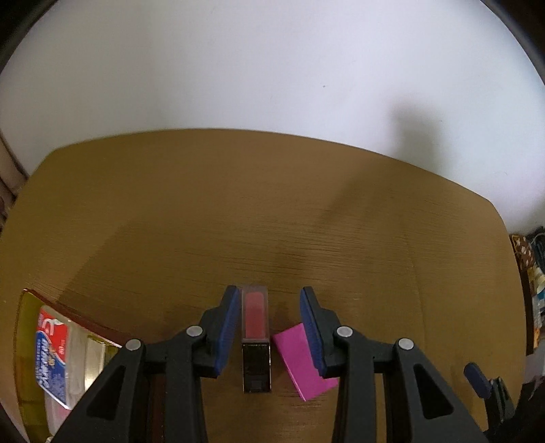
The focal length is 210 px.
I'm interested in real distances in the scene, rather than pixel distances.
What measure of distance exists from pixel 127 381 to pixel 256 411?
107 millimetres

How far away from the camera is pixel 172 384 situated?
47 mm

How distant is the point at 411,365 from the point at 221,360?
0.073m

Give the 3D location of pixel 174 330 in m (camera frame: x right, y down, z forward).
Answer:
(-0.072, 0.074, 0.133)

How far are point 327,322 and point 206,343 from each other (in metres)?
0.052

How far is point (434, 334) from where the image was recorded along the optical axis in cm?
13.1

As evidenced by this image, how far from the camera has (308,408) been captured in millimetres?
109

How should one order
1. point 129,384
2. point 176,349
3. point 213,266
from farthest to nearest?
point 213,266 > point 176,349 > point 129,384

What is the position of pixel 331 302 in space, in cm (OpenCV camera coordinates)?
(4.8, 5.4, 15.0)

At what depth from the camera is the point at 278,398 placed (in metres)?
0.112

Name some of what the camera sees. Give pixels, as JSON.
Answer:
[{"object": "lipstick", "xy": [255, 327]}, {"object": "wooden table", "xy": [238, 211]}, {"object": "pink block", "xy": [300, 361]}]

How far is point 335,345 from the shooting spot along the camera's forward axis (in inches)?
2.83

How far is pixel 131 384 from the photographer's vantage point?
0.043 meters

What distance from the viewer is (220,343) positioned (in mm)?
72

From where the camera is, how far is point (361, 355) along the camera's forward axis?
0.199ft

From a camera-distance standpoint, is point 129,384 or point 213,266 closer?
point 129,384

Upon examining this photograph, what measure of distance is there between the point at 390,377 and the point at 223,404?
0.117 meters
